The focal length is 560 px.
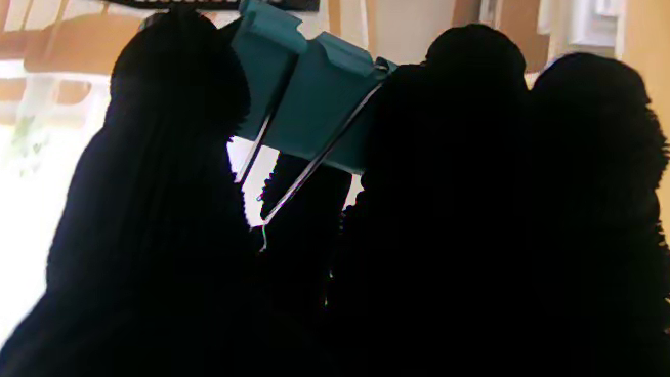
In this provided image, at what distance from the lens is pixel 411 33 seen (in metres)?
0.39

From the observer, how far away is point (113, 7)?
0.49 m

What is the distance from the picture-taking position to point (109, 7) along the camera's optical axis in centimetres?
48.8

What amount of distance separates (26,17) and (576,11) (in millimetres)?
498

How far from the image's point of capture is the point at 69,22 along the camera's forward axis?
50.8 centimetres

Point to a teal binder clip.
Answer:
(303,91)

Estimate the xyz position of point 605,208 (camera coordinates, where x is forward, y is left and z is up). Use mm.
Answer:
(80, -39, -3)

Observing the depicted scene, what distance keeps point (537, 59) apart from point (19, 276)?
42.9 centimetres

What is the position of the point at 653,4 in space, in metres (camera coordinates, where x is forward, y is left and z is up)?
(0.338, -0.202, 0.117)

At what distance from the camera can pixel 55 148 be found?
0.48 meters

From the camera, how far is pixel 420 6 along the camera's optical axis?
0.39 metres

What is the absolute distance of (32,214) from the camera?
0.47 m

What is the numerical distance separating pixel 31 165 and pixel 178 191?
1.569 ft

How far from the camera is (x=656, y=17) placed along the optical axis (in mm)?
337
